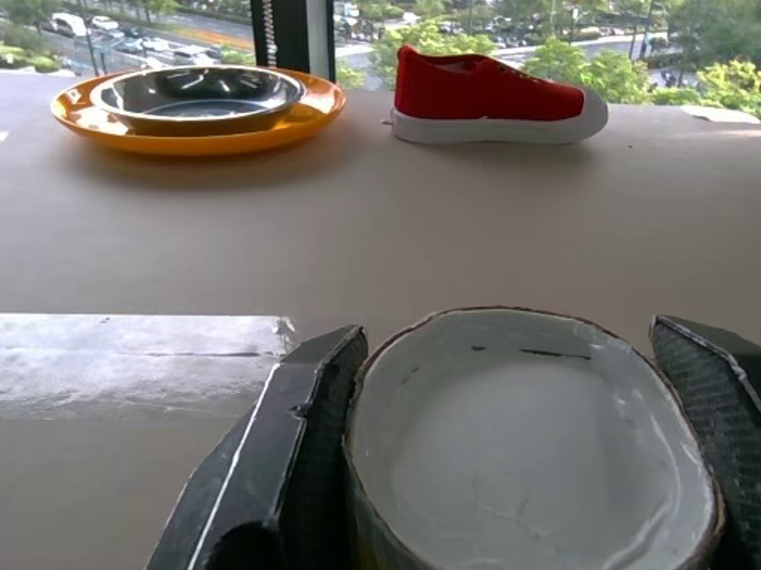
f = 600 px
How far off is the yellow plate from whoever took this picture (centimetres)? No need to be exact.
Approximately 38 cm.
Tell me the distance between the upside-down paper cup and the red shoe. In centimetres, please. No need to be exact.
Straight line: 42 cm.
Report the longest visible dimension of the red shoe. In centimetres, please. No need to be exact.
Maybe 17 cm.
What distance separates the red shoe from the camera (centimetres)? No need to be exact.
It's 47 cm away.
